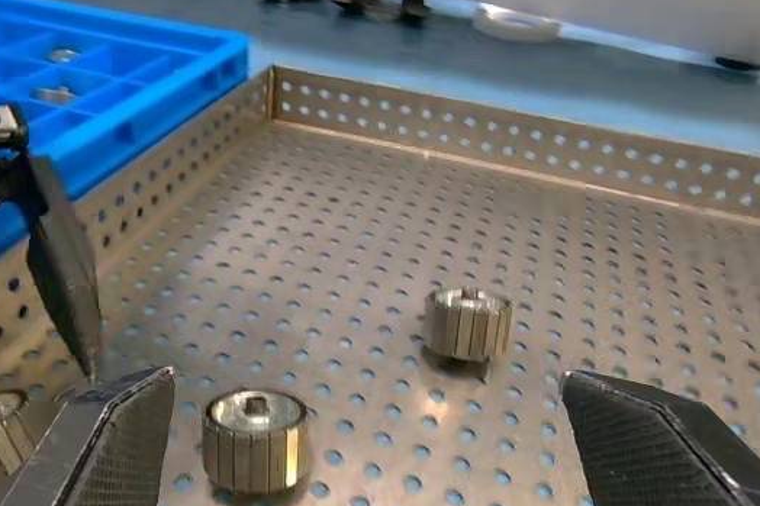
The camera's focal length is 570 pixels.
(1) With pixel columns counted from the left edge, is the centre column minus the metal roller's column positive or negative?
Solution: Positive
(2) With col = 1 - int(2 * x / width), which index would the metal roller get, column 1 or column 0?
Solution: Column 1
